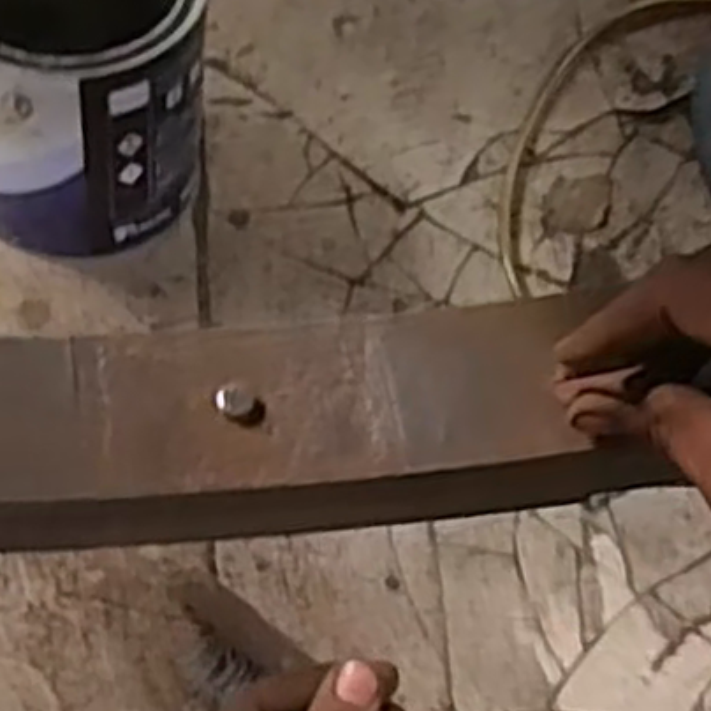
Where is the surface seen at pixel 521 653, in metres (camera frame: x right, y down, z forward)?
(0.084, 0.153, 0.620)

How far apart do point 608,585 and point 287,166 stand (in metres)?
0.314

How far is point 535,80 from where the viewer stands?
809mm

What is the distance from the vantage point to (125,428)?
379 millimetres

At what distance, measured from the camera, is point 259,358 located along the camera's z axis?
1.321ft

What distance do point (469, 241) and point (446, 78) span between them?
0.409ft

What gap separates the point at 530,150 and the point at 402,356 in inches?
15.88

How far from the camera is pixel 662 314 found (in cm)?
35.5

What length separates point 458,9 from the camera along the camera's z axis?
835mm

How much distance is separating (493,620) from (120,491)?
312mm

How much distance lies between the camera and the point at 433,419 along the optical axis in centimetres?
40.0

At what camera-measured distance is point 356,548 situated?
0.636m

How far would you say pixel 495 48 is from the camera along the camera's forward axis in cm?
81.8

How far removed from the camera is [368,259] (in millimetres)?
732

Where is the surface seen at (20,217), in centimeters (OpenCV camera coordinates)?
(-19.2, -8.0, 67.6)

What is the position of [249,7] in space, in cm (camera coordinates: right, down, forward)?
(-7.3, -23.2, 81.4)
